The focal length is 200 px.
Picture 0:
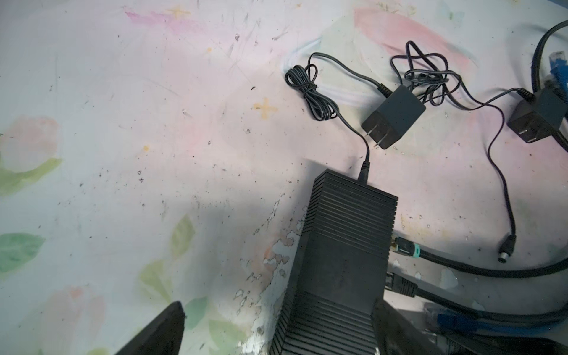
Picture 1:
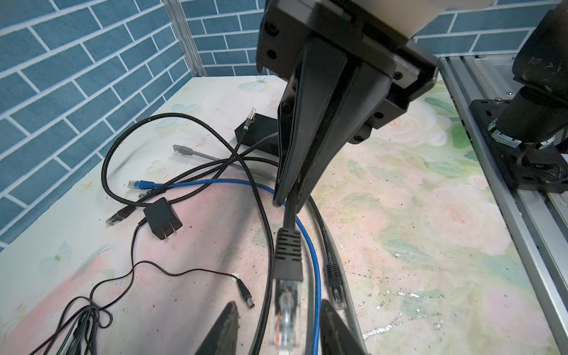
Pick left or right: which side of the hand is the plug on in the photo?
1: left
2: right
1
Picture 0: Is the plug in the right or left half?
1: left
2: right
2
